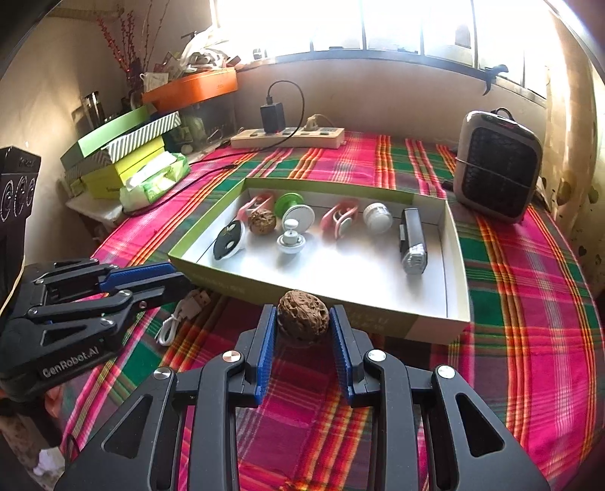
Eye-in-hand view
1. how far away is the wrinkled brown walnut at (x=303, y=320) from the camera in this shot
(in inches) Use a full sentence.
The distance from the camera to the wrinkled brown walnut at (x=303, y=320) is 4.2 in.
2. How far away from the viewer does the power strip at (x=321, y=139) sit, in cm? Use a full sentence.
The distance between the lens and the power strip at (x=321, y=139) is 41.5 cm.
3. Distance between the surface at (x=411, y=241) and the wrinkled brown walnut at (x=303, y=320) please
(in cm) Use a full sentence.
The distance from the surface at (x=411, y=241) to the wrinkled brown walnut at (x=303, y=320) is 12.6 cm.
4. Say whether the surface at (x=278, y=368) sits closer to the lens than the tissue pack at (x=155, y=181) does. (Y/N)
Y
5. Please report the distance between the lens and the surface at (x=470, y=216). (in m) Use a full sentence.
The distance from the camera to the surface at (x=470, y=216) is 0.238 m.
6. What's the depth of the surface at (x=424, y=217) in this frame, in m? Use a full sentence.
Seen from the camera, the surface at (x=424, y=217) lies at a depth of 0.228 m.
